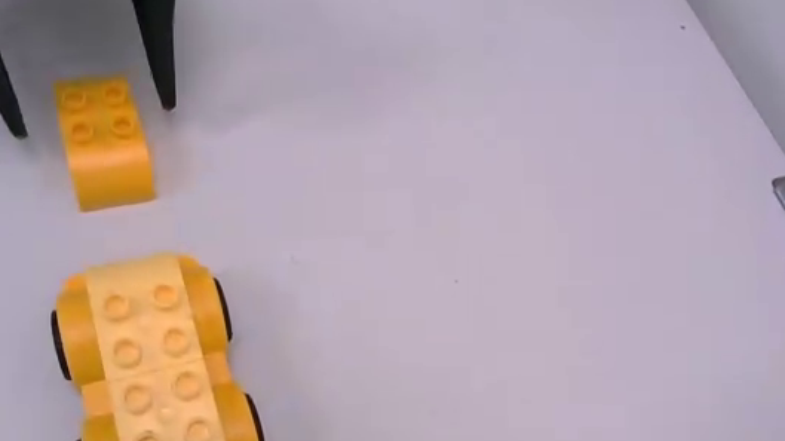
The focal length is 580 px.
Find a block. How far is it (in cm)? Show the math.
Location: (98, 121)
Edge pixels: (91, 80), (118, 204)
Size in the image = √((118 - 91)² + (204 - 80)²) = 127 px
Physical size ≈ 5.3 cm
Distance from the camera = focal length · physical size / size in the image = 580 · 5.3 / 127 = 24.2 cm
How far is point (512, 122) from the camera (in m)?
0.330
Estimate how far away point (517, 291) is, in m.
0.288
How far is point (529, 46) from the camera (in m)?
0.358
